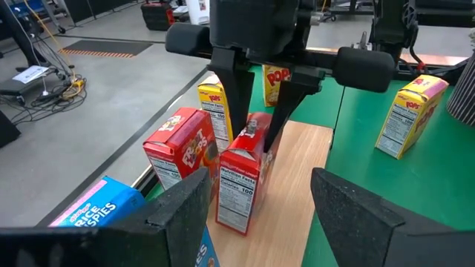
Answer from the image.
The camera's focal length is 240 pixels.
Toward the blue cereal box at (x=111, y=200), the yellow carton at (x=418, y=99) must move in the image in this vertical direction: down.
For the yellow carton at (x=418, y=99) to get to the blue cereal box at (x=111, y=200), it must be dragged across the image to the left.
Compared with the blue cereal box at (x=111, y=200), the yellow carton at (x=418, y=99) is, in distance from the camera, farther.
